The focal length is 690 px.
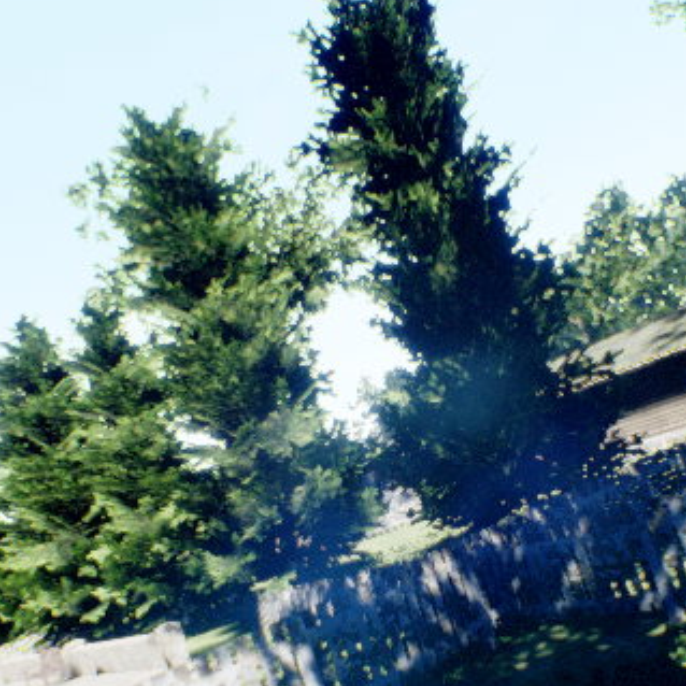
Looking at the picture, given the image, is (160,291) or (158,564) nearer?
(160,291)

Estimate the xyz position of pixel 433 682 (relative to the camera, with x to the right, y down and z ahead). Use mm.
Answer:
(1040, 3938, 7400)

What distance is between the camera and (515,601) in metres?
8.62

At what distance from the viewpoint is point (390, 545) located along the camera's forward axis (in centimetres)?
3127

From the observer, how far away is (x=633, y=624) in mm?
7182

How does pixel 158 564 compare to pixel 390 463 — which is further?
pixel 158 564

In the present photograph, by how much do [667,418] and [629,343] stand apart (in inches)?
202

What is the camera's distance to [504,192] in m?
13.6

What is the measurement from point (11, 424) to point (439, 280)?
18.3m

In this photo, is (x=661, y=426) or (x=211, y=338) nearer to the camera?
(x=211, y=338)

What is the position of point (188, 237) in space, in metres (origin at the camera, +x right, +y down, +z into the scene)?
(-3.65, -2.39, 17.73)

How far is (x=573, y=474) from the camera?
12579mm

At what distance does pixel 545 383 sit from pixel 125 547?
13.5 meters

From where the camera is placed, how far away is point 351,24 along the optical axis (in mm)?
13769

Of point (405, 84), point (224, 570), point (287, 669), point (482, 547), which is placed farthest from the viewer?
point (224, 570)

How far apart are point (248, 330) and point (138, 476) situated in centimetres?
658

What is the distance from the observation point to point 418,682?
7705 mm

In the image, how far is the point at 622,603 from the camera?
7352 millimetres

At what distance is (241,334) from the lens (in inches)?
734

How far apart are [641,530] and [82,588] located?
68.6ft

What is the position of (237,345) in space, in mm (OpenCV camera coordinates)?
(-2507, 151, 17337)

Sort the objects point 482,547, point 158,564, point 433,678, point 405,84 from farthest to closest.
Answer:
point 158,564 > point 405,84 > point 482,547 > point 433,678

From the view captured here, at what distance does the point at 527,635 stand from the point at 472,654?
2.52 ft
